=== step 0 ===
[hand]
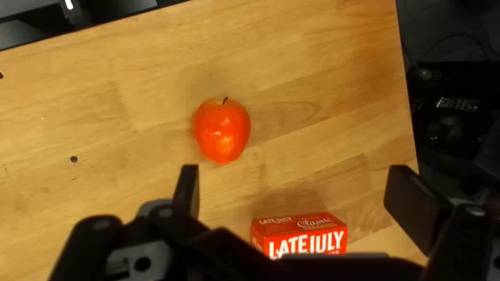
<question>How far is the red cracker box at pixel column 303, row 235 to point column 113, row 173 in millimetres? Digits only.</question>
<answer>282</answer>
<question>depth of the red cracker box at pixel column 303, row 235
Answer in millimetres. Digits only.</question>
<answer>513</answer>
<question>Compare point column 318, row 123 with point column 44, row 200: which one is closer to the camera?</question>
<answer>point column 44, row 200</answer>
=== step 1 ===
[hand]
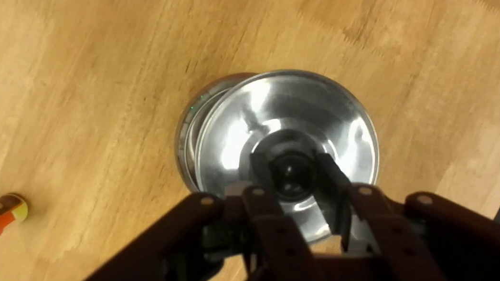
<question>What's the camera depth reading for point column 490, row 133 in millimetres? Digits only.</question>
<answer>351</answer>
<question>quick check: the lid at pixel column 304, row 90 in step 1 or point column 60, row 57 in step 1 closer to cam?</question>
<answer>lid at pixel column 304, row 90 in step 1</answer>
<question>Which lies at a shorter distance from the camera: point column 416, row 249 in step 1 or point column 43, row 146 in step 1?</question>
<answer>point column 416, row 249 in step 1</answer>
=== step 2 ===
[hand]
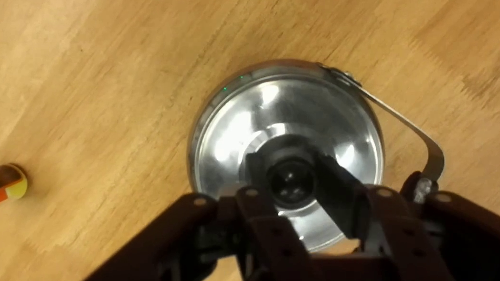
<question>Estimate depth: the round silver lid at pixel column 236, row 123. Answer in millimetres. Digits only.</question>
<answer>177</answer>
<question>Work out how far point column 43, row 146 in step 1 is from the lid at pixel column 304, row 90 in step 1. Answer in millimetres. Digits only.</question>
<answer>243</answer>
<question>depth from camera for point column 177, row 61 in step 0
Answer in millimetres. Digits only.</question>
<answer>466</answer>
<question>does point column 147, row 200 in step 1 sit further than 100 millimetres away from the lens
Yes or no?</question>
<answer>yes</answer>
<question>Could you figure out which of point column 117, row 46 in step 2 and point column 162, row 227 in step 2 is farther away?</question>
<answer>point column 117, row 46 in step 2</answer>
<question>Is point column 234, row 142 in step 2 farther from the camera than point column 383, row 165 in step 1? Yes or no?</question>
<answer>no</answer>
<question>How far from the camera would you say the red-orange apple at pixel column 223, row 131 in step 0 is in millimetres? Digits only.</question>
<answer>432</answer>
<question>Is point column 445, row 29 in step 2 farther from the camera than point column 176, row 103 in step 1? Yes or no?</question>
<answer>no</answer>
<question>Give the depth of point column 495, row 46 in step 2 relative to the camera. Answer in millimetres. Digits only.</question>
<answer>241</answer>
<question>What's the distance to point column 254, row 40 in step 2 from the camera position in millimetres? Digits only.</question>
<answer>242</answer>
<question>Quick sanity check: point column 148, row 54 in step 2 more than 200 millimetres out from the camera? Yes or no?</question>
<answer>yes</answer>
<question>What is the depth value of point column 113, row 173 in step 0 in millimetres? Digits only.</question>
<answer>471</answer>
